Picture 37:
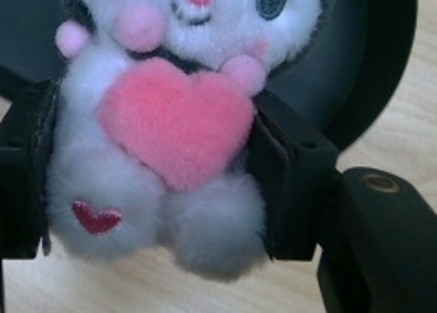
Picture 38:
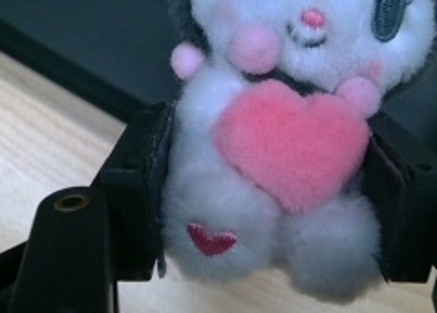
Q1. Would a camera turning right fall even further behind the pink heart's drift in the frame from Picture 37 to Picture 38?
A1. No.

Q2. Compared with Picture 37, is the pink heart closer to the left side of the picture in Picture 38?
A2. No.

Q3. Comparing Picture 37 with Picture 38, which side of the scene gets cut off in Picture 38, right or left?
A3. Right.

